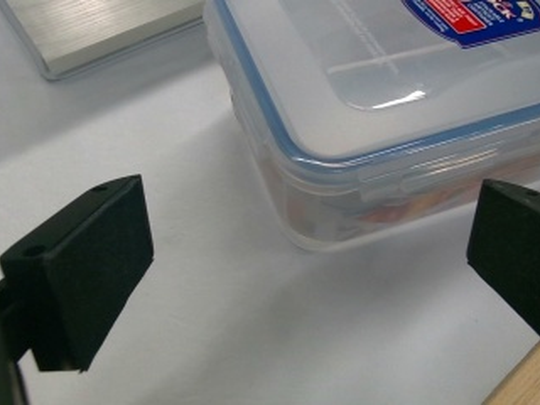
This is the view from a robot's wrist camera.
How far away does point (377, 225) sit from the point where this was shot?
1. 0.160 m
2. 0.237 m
1
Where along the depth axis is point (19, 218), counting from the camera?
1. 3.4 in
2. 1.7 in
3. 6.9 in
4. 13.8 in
3
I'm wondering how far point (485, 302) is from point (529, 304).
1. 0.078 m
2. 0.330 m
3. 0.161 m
1
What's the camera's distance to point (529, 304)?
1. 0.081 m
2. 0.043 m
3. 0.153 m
1
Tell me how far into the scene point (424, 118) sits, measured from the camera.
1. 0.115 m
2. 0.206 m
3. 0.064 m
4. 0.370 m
1
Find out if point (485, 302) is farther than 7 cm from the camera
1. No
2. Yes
2
